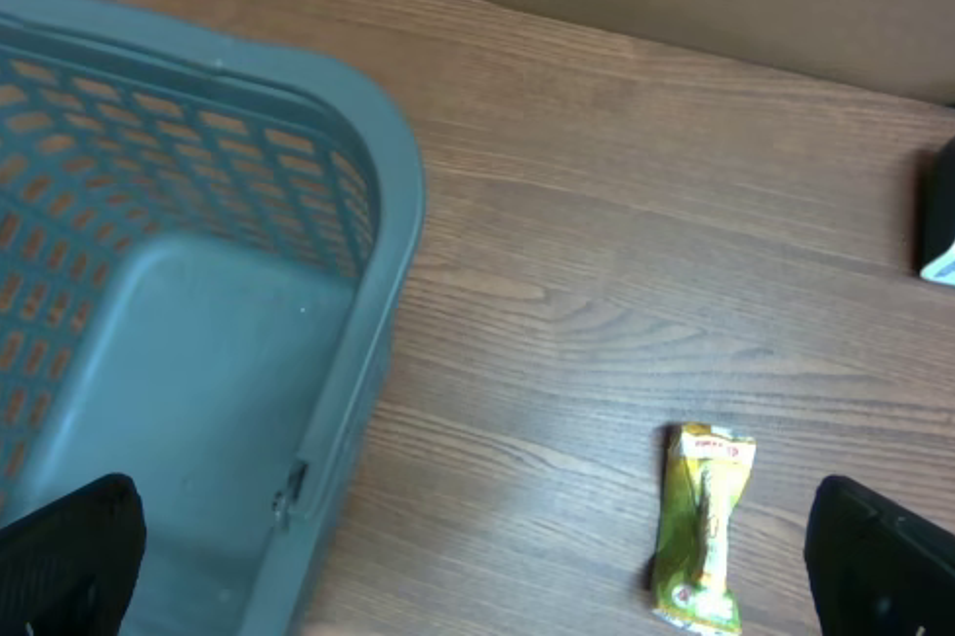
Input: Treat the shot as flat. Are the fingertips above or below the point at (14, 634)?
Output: The fingertips appear above the point at (14, 634) in the shot.
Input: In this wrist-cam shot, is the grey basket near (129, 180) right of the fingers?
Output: no
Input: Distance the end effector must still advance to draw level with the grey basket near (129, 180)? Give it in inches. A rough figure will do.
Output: Estimated 13 in.
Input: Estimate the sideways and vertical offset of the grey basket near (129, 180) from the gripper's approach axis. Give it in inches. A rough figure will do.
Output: Move 9 in left and 2 in down.
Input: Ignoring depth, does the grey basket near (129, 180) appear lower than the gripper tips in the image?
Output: No.
